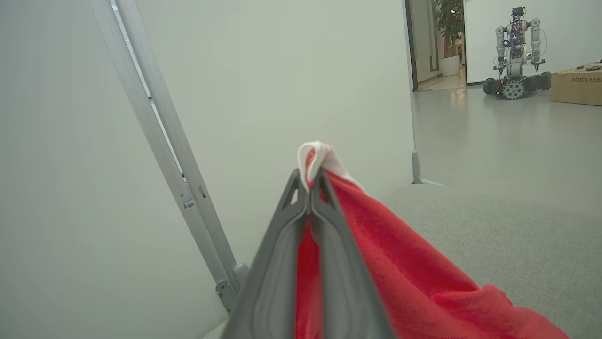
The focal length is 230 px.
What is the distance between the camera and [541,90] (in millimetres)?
2037

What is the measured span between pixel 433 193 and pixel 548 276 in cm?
23.8

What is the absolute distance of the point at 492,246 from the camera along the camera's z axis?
33.5 centimetres

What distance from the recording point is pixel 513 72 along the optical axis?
7.019 ft

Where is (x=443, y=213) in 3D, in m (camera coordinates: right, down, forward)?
(0.270, 0.097, 0.429)

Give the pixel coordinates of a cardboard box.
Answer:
(576, 87)

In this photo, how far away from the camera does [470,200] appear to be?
1.460 ft

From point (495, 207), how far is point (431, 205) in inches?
4.18

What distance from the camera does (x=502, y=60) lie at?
7.514 ft

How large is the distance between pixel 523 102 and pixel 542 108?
10.53 inches

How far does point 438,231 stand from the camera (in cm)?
38.8

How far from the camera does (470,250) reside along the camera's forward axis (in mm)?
337

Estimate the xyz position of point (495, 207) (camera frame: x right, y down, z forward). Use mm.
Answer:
(359, 82, 413)

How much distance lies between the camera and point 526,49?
2119mm

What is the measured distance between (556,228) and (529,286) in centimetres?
14.6
